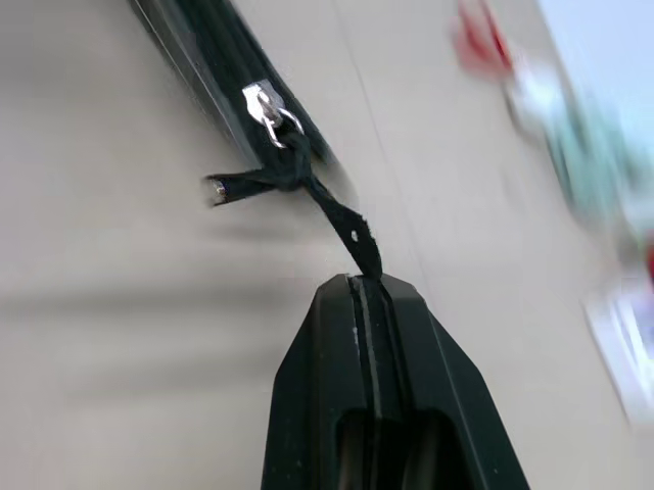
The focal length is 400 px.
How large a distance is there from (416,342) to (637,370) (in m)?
0.417

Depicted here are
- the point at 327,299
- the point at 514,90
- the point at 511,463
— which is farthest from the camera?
the point at 514,90

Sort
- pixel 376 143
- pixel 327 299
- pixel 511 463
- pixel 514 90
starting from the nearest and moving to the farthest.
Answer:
1. pixel 511 463
2. pixel 327 299
3. pixel 376 143
4. pixel 514 90

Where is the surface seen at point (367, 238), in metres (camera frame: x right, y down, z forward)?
(0.011, -0.002, 0.096)

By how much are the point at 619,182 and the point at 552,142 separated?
5.42 inches

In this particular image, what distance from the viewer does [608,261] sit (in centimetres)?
42.7

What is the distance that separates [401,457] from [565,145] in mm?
439

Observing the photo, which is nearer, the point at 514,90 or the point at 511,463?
the point at 511,463

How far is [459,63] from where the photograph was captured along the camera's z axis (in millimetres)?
387

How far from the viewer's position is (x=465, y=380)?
6.3 cm

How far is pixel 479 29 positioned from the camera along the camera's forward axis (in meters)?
0.426

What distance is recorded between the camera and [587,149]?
41.2cm

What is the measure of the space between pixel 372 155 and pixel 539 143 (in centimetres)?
23.9

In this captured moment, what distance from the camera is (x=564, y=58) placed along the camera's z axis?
501 millimetres

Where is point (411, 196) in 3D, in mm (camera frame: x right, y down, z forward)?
(64, -35, 293)

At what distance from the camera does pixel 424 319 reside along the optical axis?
71mm

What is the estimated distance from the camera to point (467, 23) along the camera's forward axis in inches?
16.32

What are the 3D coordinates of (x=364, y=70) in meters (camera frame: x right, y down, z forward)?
(0.032, -0.132, 0.305)

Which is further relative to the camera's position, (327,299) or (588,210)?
(588,210)

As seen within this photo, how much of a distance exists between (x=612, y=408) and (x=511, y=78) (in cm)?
33.8

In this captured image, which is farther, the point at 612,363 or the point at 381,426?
the point at 612,363

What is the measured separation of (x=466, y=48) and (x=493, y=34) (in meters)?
0.067

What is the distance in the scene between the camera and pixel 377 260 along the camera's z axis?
9.3cm
